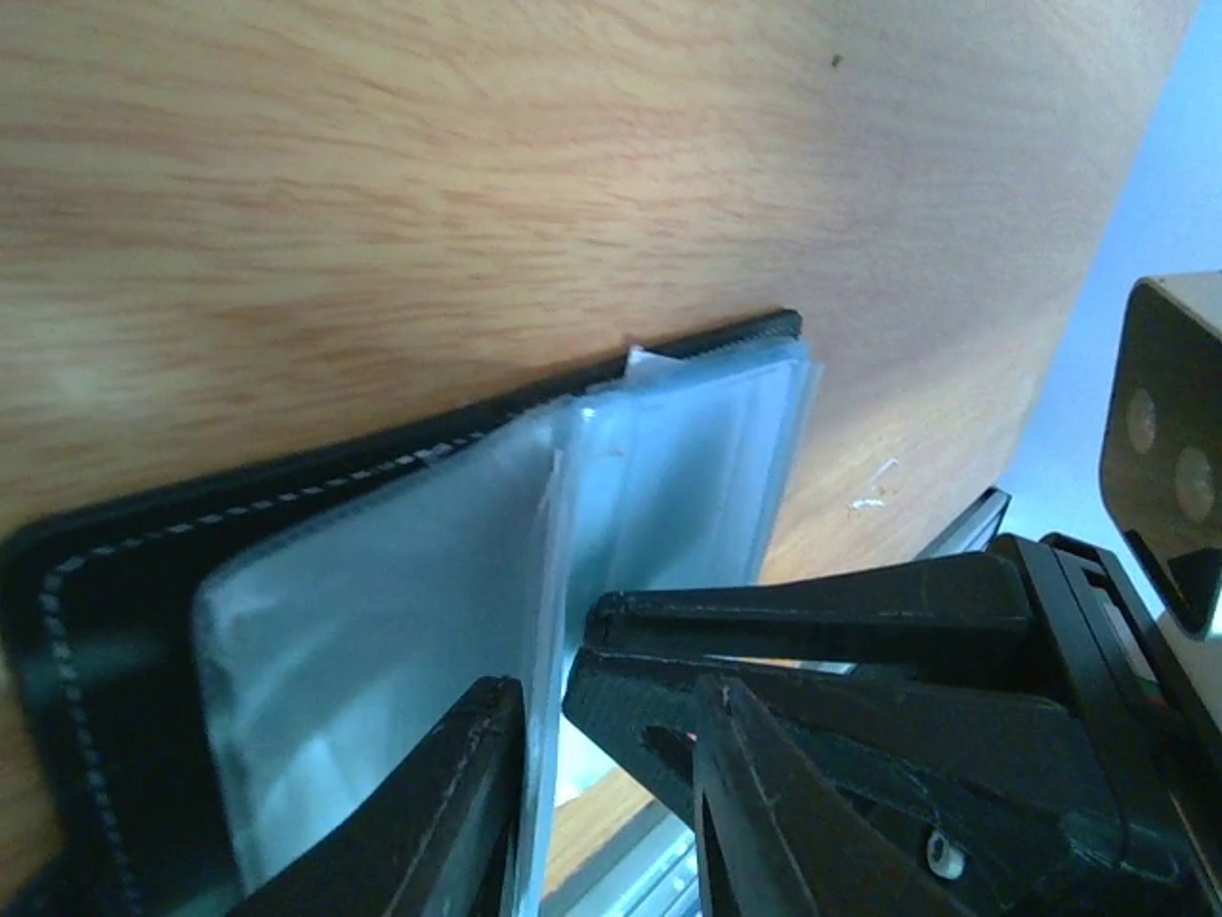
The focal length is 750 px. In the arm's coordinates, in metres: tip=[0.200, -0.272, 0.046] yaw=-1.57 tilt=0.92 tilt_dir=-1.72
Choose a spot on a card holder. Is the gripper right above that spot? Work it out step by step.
Card holder: pixel (100, 581)
Going straight down, the gripper lands at: (455, 614)
Gap right in the image ~ -0.037 m
Gap up in the image ~ 0.030 m
Image right, in the arm's axes = (cos(yaw), sin(yaw)) = (cos(-1.57), sin(-1.57)) = (0.001, -1.000)
Image up, in the arm's axes = (-sin(yaw), cos(yaw)) = (1.000, 0.001)
Move = gap right * image right + gap up * image up = -0.037 * (0.001, -1.000) + 0.030 * (1.000, 0.001) = (0.030, 0.037) m
Target = tip + move = (0.200, -0.272) + (0.030, 0.037) = (0.230, -0.235) m
Length of the move = sqrt(0.030**2 + 0.037**2) = 0.048 m
Lined up (within 0.02 m)? 0.048 >= 0.02, so no
